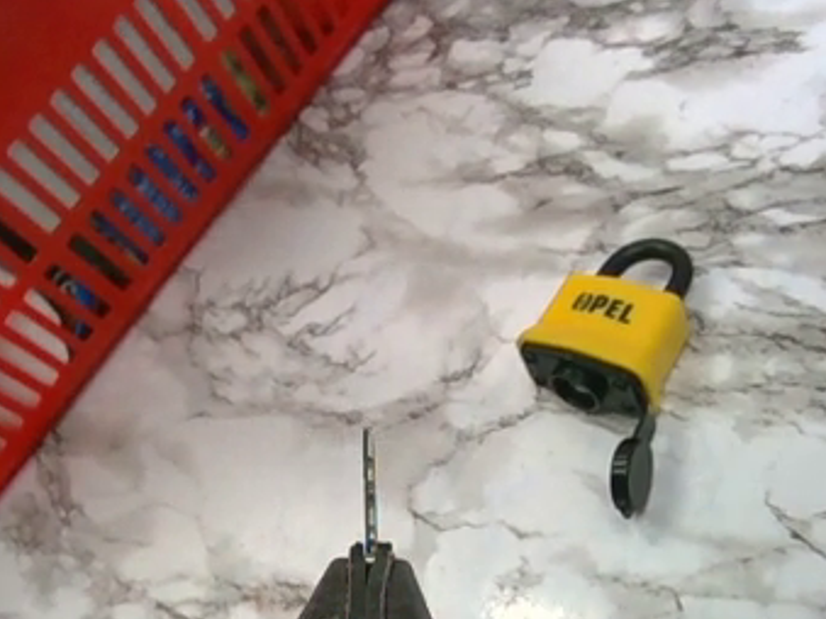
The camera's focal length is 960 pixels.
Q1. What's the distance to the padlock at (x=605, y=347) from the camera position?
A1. 30.3 cm

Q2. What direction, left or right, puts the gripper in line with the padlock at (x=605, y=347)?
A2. Right

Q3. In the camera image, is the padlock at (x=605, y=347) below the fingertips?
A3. No

